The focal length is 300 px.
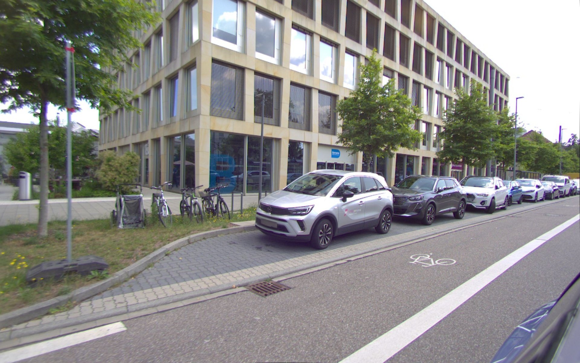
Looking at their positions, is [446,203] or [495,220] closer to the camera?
[446,203]

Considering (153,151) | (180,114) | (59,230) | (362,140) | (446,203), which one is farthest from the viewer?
(153,151)

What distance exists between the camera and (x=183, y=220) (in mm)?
8731

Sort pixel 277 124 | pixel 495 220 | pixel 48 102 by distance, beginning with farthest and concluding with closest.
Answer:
pixel 277 124, pixel 495 220, pixel 48 102

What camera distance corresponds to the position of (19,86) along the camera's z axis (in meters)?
6.21

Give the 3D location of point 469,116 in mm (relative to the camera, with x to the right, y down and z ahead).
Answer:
(14027, -4544, 22921)

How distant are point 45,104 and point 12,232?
2.83 metres

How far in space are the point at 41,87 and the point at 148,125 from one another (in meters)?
16.5

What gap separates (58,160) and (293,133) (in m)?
12.7

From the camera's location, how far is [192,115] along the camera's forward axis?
16387 mm

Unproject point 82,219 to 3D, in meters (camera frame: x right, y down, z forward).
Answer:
(-5.95, 1.15, 8.75)

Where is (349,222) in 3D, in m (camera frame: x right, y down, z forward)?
(1.46, 0.98, 6.84)

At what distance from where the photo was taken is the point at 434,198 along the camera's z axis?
31.7ft

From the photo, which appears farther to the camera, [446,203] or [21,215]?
[446,203]

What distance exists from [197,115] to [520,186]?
18621mm

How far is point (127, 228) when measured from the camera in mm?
7247

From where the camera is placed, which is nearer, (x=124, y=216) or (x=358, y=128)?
(x=124, y=216)

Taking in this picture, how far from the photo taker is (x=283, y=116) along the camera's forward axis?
760 inches

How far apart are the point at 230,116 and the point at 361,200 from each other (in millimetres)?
11781

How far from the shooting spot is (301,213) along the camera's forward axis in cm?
599

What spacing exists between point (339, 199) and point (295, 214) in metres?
1.16

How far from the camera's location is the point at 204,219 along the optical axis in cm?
965

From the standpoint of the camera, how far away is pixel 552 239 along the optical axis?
7617 mm
